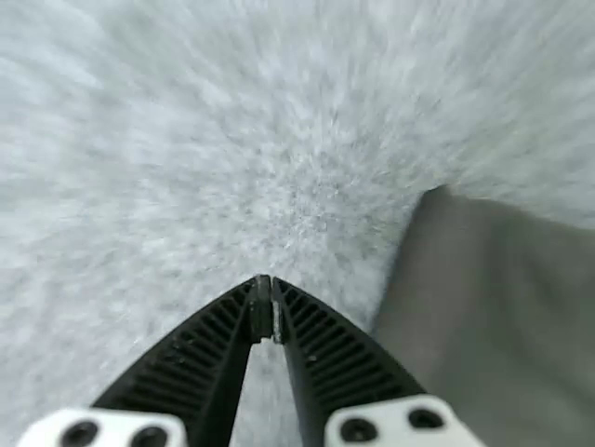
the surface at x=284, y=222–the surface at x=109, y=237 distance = 70 mm
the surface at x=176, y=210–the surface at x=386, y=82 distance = 95 mm
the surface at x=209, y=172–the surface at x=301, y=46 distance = 58 mm
